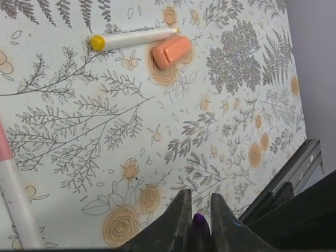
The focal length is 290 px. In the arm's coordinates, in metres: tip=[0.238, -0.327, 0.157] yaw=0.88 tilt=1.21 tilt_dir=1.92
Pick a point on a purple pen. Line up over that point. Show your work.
Purple pen: pixel (199, 226)
Where the gripper would land: (65, 191)
Gap right in the picture ≈ -0.020 m, after correcting for the viewing angle (in raw pixels, the point is right of the landing spot)
Gap up in the picture ≈ -0.011 m
Picture right, in the arm's axes = (cos(yaw), sin(yaw)) = (cos(0.88), sin(0.88)) = (0.637, 0.771)
Picture up, in the arm's axes = (-sin(yaw), cos(yaw)) = (-0.771, 0.637)
Move = gap right × picture right + gap up × picture up = -0.020 × (0.637, 0.771) + (-0.011) × (-0.771, 0.637) = (-0.004, -0.022) m
Goal = tip + move = (0.238, -0.327) + (-0.004, -0.022) = (0.234, -0.349) m
Length of the move = √((-0.004)² + (-0.022)²) = 0.022 m
Lined up before the move (within 0.02 m)? 0.022 ≥ 0.02, so no
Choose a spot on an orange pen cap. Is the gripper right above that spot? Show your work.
Orange pen cap: pixel (171, 52)
Where the gripper would land: (65, 191)
Gap right in the picture ≈ 0.091 m
Gap up in the picture ≈ 0.138 m
Picture right, in the arm's axes = (cos(yaw), sin(yaw)) = (cos(0.88), sin(0.88)) = (0.637, 0.771)
Picture up, in the arm's axes = (-sin(yaw), cos(yaw)) = (-0.771, 0.637)
Move = gap right × picture right + gap up × picture up = 0.091 × (0.637, 0.771) + 0.138 × (-0.771, 0.637) = (-0.048, 0.158) m
Goal = tip + move = (0.238, -0.327) + (-0.048, 0.158) = (0.190, -0.169) m
Length of the move = √((-0.048)² + 0.158²) = 0.165 m
Lined up (within 0.02 m)? 0.165 ≥ 0.02, so no
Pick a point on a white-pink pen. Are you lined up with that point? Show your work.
White-pink pen: pixel (7, 176)
Where the gripper would land: (65, 191)
Gap right in the picture ≈ -0.042 m
Gap up in the picture ≈ 0.010 m
Picture right, in the arm's axes = (cos(yaw), sin(yaw)) = (cos(0.88), sin(0.88)) = (0.637, 0.771)
Picture up, in the arm's axes = (-sin(yaw), cos(yaw)) = (-0.771, 0.637)
Move = gap right × picture right + gap up × picture up = -0.042 × (0.637, 0.771) + 0.010 × (-0.771, 0.637) = (-0.034, -0.026) m
Goal = tip + move = (0.238, -0.327) + (-0.034, -0.026) = (0.204, -0.353) m
Length of the move = √((-0.034)² + (-0.026)²) = 0.043 m
Lined up (within 0.02 m)? 0.043 ≥ 0.02, so no
